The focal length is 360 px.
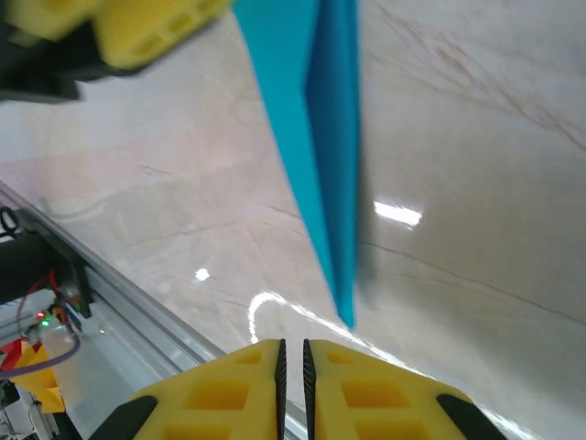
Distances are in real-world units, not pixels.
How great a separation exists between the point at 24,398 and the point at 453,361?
1384 millimetres

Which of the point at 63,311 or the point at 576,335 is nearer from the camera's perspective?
the point at 576,335

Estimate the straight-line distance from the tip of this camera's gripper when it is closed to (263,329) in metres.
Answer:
0.07

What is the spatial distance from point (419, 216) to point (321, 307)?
0.05 meters

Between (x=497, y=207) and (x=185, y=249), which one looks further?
(x=185, y=249)

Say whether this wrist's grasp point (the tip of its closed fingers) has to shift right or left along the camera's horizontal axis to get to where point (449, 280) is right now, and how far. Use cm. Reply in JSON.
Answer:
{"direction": "right", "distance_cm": 4.1}

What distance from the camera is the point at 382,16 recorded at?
8.5cm

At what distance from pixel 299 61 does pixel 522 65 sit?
0.05 metres

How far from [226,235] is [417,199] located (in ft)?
0.29

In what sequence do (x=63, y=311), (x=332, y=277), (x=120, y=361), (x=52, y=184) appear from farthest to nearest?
(x=63, y=311)
(x=120, y=361)
(x=52, y=184)
(x=332, y=277)

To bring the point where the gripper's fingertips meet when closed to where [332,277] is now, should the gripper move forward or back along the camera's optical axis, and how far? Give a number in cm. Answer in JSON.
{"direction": "forward", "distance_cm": 1.9}

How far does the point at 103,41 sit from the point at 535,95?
10.8 cm

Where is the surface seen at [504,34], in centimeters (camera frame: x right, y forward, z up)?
(4.3, 7.1, 3.7)

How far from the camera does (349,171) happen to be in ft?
0.33

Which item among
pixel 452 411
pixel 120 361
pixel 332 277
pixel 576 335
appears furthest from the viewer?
pixel 120 361

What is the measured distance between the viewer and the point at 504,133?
0.249 ft

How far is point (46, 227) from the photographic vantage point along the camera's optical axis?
15.60 inches

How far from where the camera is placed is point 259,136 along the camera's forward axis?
0.13 metres

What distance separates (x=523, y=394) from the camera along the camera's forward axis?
0.09 meters

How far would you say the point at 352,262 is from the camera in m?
0.11

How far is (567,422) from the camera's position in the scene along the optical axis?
0.09 m

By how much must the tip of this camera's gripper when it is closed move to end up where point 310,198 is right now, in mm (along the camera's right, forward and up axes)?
(5, 19, 42)

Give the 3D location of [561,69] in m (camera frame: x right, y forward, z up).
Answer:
(0.051, 0.066, 0.028)

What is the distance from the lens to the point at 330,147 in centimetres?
10.2

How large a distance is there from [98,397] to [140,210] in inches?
16.96

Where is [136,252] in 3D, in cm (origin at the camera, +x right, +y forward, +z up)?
(-10.0, 23.7, -2.1)

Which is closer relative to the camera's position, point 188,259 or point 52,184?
point 188,259
